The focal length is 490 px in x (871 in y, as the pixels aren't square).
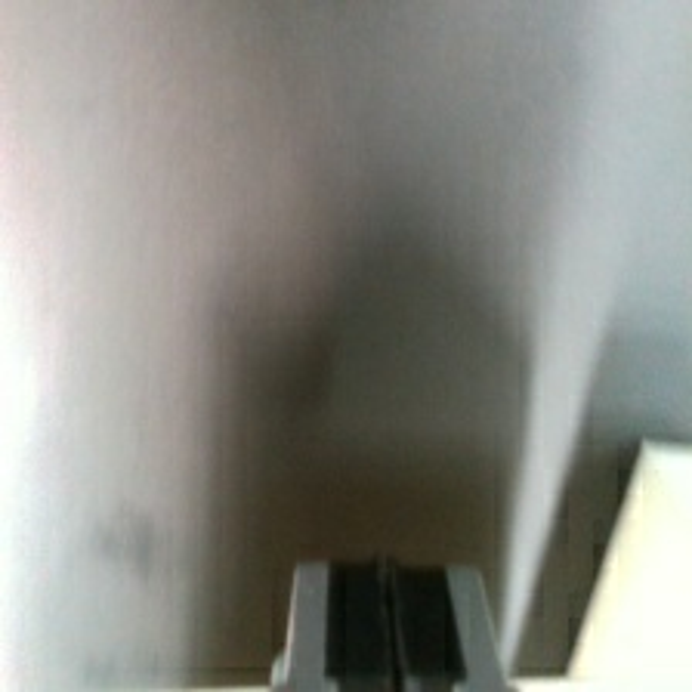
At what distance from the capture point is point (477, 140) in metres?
0.094

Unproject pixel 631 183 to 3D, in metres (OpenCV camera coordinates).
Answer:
(0.056, -0.018, 0.099)

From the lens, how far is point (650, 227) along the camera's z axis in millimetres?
101

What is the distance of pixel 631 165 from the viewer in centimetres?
9.8

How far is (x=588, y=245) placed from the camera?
101 millimetres

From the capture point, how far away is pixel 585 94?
0.094 meters

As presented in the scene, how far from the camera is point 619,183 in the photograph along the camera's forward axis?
9.8 centimetres

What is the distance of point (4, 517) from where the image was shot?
109 millimetres

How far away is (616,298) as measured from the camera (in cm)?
10.5

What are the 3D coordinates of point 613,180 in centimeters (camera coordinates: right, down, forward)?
(5.3, -1.8, 9.8)

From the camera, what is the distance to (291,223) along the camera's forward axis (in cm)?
9.6
